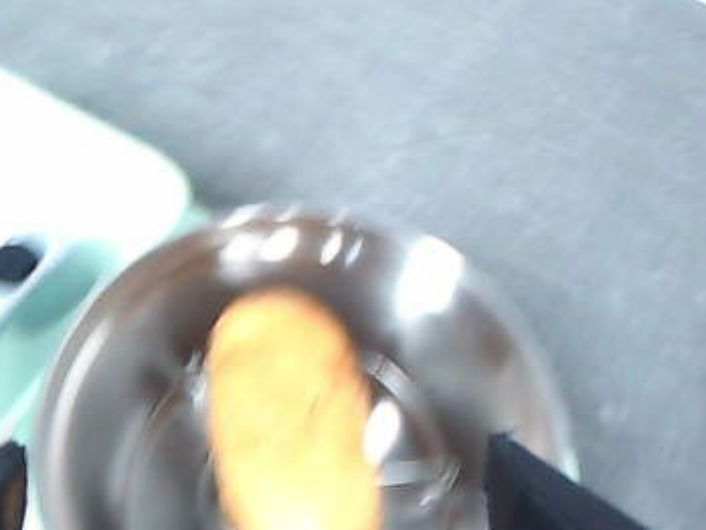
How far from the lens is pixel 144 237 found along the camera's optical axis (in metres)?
0.353

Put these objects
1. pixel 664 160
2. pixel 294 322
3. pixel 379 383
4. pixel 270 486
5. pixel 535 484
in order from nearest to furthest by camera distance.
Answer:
pixel 535 484, pixel 270 486, pixel 294 322, pixel 379 383, pixel 664 160

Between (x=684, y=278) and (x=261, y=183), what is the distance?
0.215 meters

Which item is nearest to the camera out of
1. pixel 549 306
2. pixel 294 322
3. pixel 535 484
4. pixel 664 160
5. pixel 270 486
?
pixel 535 484

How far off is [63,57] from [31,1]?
0.158 ft

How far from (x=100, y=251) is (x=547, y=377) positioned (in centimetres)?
16.8

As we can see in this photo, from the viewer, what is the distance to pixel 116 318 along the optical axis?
0.922 feet

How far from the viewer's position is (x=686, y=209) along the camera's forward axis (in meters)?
0.493

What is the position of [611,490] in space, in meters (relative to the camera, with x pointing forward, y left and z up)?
(0.415, -0.112, -0.098)

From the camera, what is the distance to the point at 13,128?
36.2 cm

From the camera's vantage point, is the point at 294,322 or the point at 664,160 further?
the point at 664,160

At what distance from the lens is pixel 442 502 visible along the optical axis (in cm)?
30.4

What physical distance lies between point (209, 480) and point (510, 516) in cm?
20.0

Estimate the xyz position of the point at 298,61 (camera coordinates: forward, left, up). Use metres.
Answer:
(0.512, 0.031, 0.115)

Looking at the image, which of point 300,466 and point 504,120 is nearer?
point 300,466

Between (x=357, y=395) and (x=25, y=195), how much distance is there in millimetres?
161

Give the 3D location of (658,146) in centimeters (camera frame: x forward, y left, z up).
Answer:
(51.0, -16.2, 6.4)

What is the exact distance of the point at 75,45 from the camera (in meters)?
0.500

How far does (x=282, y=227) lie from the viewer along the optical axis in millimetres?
299

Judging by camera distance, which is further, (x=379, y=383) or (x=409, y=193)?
(x=409, y=193)

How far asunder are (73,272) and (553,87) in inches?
12.34

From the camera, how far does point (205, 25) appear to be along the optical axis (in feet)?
1.700

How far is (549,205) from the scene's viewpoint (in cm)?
48.4
